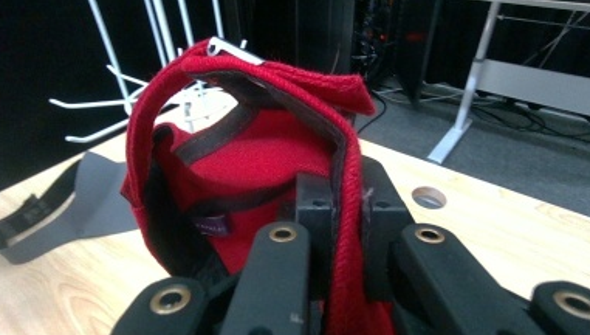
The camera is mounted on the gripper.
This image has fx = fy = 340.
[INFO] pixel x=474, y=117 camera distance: 187 centimeters.
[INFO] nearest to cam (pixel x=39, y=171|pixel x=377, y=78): Pixel x=39, y=171.
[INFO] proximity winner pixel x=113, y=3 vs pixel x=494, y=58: Pixel x=113, y=3.
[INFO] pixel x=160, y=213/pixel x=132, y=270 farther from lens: Pixel x=132, y=270.
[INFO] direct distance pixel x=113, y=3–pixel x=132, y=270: 112 centimeters.
